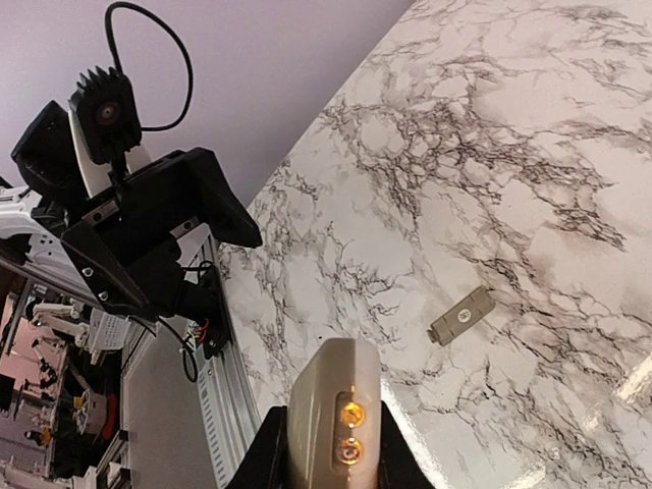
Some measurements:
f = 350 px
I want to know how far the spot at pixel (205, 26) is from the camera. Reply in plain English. The spot at pixel (205, 26) appears at a camera distance of 54.8 cm.
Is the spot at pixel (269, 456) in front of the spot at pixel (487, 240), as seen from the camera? yes
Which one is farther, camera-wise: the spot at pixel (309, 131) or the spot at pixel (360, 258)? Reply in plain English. For the spot at pixel (309, 131) versus the spot at pixel (360, 258), the deeper object is the spot at pixel (309, 131).
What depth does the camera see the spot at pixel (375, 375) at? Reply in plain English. Measured from the camera, the spot at pixel (375, 375) is 7.4 cm away.
